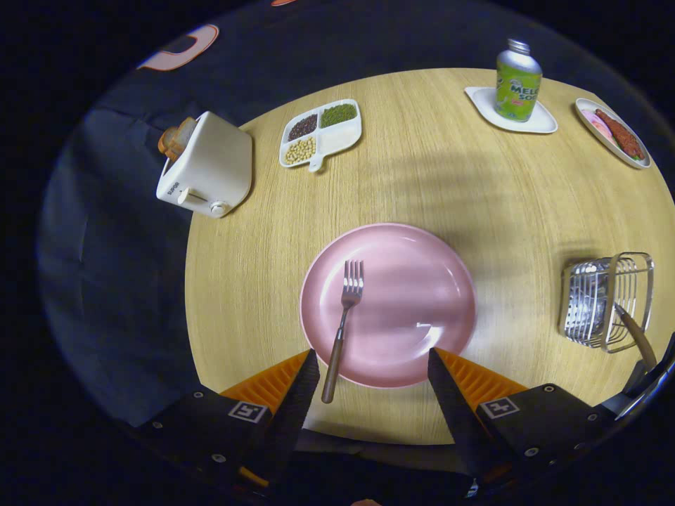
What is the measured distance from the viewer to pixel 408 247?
0.853 ft

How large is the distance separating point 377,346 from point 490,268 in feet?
0.577

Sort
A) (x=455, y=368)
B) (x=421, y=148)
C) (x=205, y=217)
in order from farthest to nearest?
(x=205, y=217), (x=421, y=148), (x=455, y=368)

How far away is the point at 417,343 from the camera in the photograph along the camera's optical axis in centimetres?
23.8

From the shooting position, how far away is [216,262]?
0.432 meters

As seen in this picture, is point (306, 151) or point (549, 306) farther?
point (306, 151)

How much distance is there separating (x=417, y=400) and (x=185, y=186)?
1.587 feet

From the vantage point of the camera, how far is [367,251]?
28.3 cm

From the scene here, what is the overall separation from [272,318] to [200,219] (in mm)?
348

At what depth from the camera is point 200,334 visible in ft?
1.422

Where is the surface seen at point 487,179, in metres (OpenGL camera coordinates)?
(0.187, 0.112, -0.236)

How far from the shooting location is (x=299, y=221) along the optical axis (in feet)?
1.152

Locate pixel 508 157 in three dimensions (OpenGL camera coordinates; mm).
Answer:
(224, 156, -224)

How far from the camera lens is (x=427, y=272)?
0.247m

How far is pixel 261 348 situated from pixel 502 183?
0.463 metres

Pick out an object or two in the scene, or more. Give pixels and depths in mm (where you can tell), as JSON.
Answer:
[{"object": "round pink plate", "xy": [408, 301], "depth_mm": 253}, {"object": "wire cutlery holder", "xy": [608, 301]}, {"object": "spoon", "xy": [638, 336]}, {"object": "brown handle", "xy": [342, 320], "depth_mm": 273}]

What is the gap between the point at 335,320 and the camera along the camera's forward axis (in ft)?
0.939

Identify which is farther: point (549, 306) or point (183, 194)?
point (183, 194)
